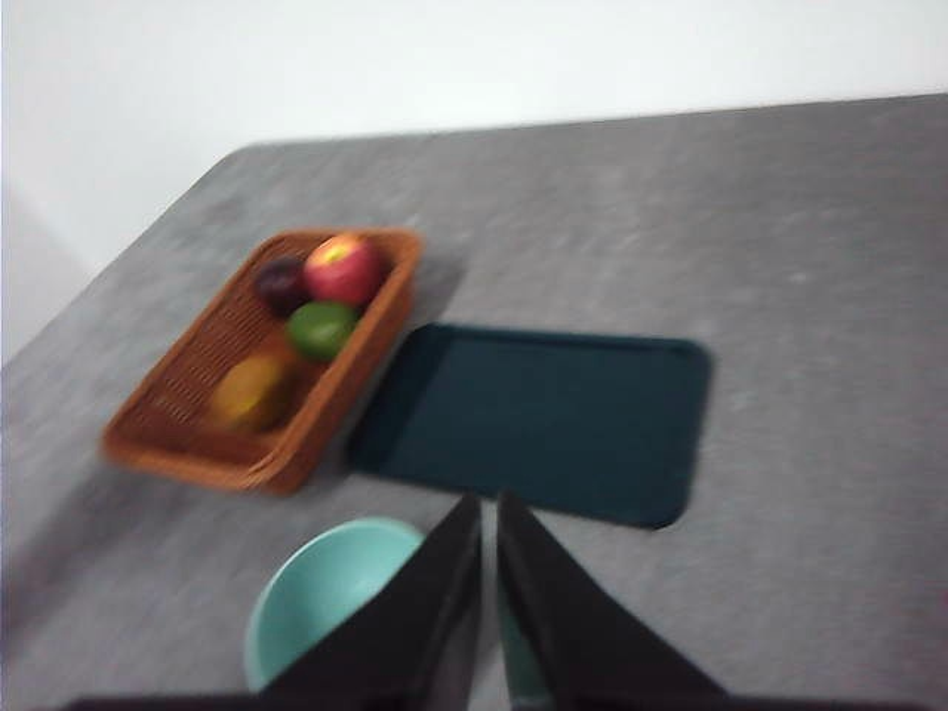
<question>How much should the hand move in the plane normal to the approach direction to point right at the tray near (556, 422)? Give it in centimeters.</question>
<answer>right: 5.2, down: 15.7</answer>
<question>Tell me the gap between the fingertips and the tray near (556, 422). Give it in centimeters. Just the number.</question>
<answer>38.1</answer>
